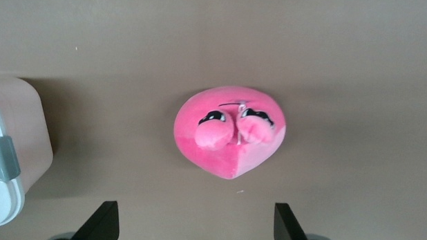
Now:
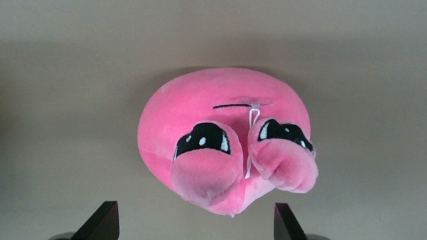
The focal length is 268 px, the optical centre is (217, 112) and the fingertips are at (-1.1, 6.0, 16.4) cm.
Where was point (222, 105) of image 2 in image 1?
[224, 104]
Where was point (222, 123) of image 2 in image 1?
[222, 111]
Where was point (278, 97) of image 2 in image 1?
[258, 100]
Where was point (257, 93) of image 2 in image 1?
[245, 97]
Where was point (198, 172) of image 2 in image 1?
[208, 129]
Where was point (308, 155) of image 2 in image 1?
[269, 124]
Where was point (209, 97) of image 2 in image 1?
[216, 100]
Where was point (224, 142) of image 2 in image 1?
[222, 117]
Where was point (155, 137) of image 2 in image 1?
[184, 126]
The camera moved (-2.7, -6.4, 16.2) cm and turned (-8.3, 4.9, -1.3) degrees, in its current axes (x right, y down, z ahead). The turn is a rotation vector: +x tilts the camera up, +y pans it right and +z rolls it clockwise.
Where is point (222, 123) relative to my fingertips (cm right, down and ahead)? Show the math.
Same point in image 1: (222, 111)
Lens distortion: small
Without the rotation = (222, 111) rotated by (8.3, -4.9, 1.3) degrees = (199, 72)
Parallax in y = 72 - 123 = -51 px
Pixels from centre = 72 - 112 = -40 px
Depth = (focal length * move down - pixels from centre * move ahead) / parallax = (268 * (-6.4) - (-40) * 16.2) / (-51) = (-1715.2 - (-648)) / (-51) = -1067.2 / (-51) = 20.9 cm
Right of the camera = (x - centre x) * depth / focal length = (222 - 217) * 20.9 / 268 = 0.4 cm
Down from the camera = (y - centre y) * depth / focal length = (123 - 112) * 20.9 / 268 = 0.9 cm
From the fingertips = (right, down, depth) - fingertips = (0.4, 0.9, 20.9) - (-1.1, 6.0, 16.4) = (1.5, -5.1, 4.5) cm
Between the fingers? no
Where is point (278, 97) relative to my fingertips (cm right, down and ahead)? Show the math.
Same point in image 1: (258, 100)
Lens distortion: small
Without the rotation = (258, 100) rotated by (8.3, -4.9, 1.3) degrees = (236, 62)
Parallax in x = 236 - 278 = -42 px
Pixels from centre = 236 - 217 = 19 px
Depth = (focal length * move right - pixels from centre * move ahead) / parallax = (268 * (-2.7) - 19 * 16.2) / (-42) = (-723.6 - 307.8) / (-42) = -1031.4 / (-42) = 24.6 cm
Right of the camera = (x - centre x) * depth / focal length = (278 - 217) * 24.6 / 268 = 5.6 cm
Down from the camera = (y - centre y) * depth / focal length = (97 - 112) * 24.6 / 268 = -1.4 cm
From the fingertips = (right, down, depth) - fingertips = (5.6, -1.4, 24.6) - (-1.1, 6.0, 16.4) = (6.7, -7.4, 8.2) cm
Between the fingers? no
